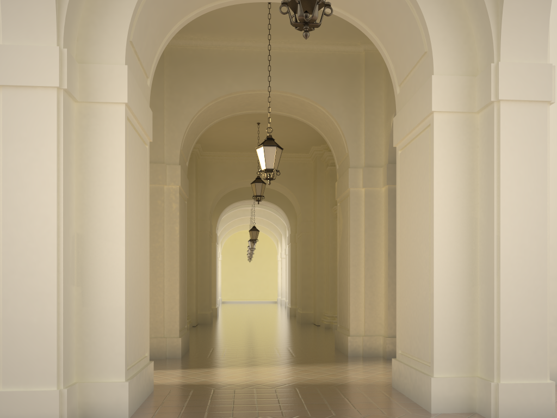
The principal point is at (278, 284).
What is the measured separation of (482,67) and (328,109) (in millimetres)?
4864

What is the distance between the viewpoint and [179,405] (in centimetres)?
600

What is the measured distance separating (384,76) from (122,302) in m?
7.68

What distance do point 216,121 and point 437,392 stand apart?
8.31 metres

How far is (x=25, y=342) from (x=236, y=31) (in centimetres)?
752

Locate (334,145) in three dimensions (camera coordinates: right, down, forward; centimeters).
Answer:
(130, -326, 1111)

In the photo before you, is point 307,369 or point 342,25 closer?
point 307,369

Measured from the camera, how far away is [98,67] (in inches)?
211

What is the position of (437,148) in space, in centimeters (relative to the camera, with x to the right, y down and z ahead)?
(189, -162, 567)

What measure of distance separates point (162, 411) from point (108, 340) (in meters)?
1.08

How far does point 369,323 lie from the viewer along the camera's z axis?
10.1 metres

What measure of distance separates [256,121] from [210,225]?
5206mm

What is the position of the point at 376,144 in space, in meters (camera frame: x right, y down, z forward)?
(2.07, -2.98, 10.10)

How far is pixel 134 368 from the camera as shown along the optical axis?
5881mm

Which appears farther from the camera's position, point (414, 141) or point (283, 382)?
point (283, 382)

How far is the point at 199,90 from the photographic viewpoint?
9.93 meters

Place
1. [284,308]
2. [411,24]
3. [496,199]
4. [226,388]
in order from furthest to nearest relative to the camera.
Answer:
[284,308] > [226,388] > [411,24] > [496,199]

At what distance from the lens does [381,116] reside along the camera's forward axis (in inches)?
398

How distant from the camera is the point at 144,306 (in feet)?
21.2

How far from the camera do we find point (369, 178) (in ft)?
33.0

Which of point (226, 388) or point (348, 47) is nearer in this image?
point (226, 388)

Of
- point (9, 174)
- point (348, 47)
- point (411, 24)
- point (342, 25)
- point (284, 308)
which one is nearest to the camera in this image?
point (9, 174)

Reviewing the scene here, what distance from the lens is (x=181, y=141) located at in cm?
990
